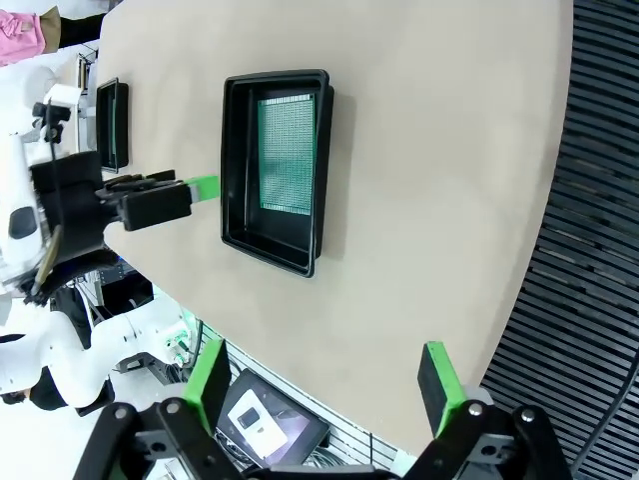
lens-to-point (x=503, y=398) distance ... 24.3 cm.
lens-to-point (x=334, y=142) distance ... 31.7 cm.
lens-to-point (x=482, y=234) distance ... 25.2 cm.
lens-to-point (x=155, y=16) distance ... 46.9 cm.
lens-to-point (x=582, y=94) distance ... 16.1 cm.
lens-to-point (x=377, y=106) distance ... 28.0 cm.
